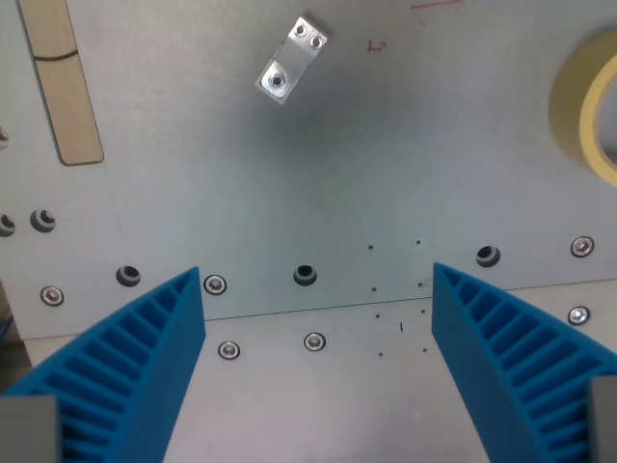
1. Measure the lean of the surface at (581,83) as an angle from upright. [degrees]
1
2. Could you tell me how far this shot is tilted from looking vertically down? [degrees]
23
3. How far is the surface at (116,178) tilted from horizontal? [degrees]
0
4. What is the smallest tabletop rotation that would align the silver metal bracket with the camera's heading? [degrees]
39
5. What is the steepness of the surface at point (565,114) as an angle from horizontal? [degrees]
90
